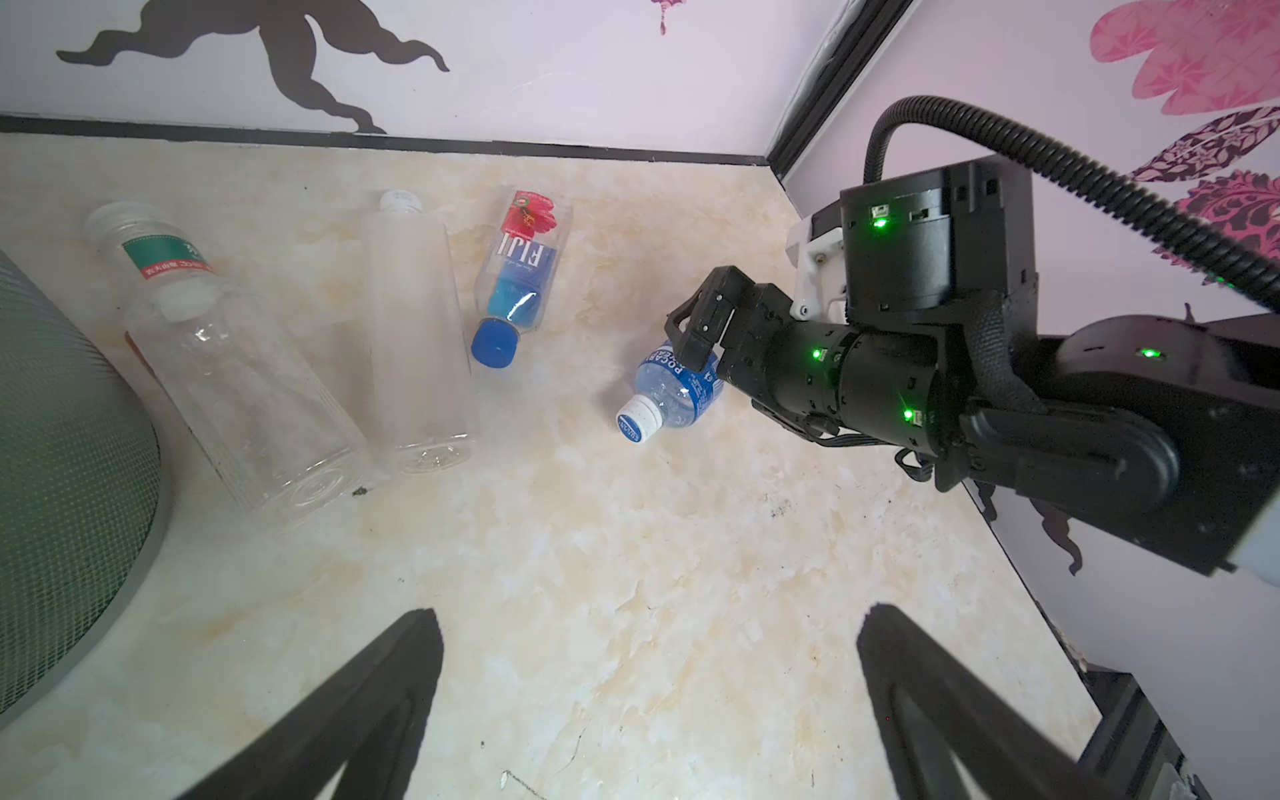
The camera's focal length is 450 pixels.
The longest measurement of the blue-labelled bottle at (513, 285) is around 14.9 centimeters.
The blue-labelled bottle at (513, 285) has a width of 5.2 centimeters.
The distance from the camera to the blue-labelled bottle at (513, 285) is 33.9 centimeters.
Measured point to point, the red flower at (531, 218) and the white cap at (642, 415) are 17.8 centimeters apart.
